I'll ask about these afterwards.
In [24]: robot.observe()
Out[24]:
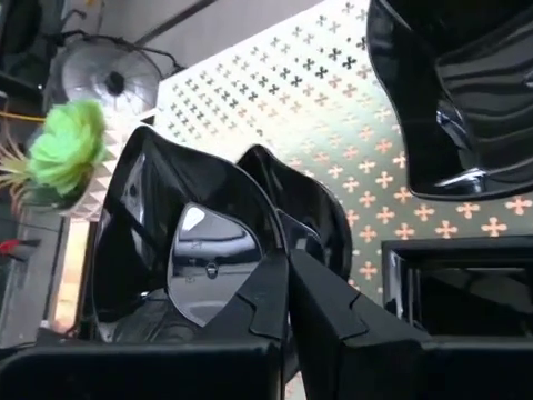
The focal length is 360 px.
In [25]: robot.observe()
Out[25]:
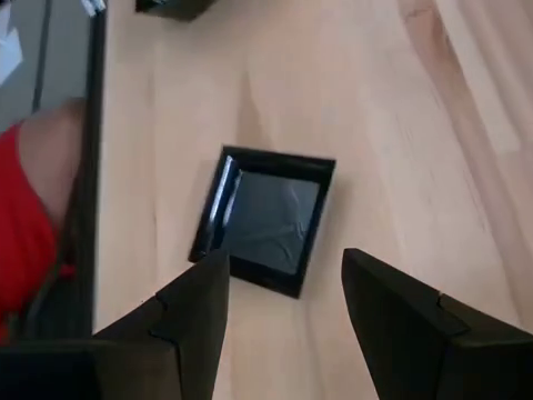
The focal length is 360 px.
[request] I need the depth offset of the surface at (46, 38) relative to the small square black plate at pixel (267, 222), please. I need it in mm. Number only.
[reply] 1849
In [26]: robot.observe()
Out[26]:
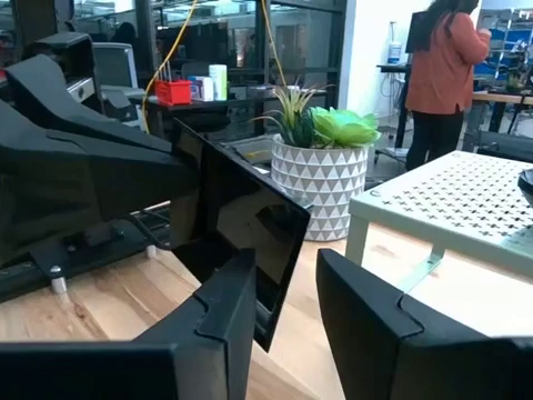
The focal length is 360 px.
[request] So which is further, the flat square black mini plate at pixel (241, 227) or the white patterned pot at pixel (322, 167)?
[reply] white patterned pot
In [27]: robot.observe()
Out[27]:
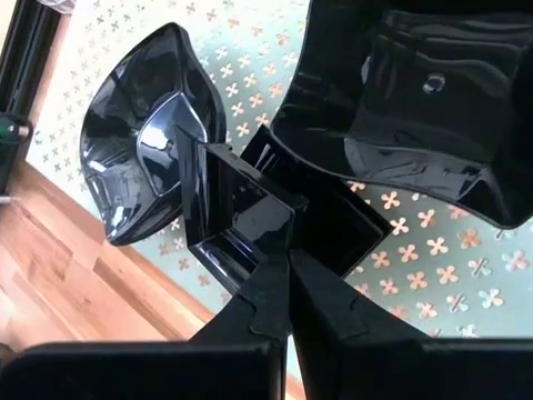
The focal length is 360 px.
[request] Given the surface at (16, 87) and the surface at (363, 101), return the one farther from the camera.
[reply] surface at (16, 87)
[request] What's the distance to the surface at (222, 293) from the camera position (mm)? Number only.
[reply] 181
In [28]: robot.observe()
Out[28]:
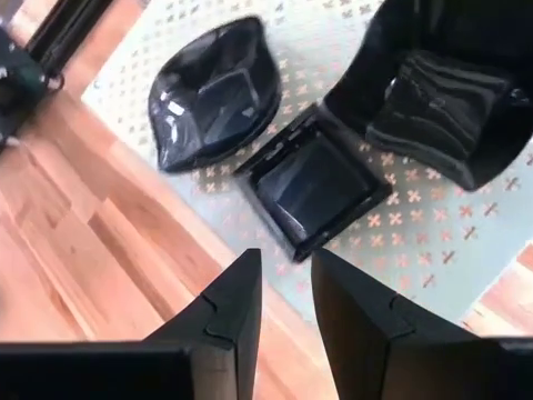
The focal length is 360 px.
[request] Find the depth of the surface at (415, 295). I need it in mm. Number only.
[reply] 186
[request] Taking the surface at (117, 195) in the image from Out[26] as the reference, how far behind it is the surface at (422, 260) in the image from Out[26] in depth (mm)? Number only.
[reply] 323
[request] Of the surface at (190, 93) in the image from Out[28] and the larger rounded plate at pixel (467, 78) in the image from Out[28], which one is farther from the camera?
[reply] surface at (190, 93) in the image from Out[28]
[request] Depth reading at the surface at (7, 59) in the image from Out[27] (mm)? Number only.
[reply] 484
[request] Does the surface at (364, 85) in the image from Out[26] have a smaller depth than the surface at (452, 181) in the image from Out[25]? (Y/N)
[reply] N
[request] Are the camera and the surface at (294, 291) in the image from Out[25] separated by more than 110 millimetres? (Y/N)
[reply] Y
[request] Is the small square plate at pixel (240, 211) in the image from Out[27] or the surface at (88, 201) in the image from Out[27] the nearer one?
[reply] small square plate at pixel (240, 211) in the image from Out[27]
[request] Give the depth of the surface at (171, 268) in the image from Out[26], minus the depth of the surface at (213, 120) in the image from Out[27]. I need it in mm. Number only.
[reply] 255
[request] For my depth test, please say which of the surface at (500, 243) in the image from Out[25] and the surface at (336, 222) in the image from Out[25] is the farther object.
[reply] surface at (336, 222) in the image from Out[25]
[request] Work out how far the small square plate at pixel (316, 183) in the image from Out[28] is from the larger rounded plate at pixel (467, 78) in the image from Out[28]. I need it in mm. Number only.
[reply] 96
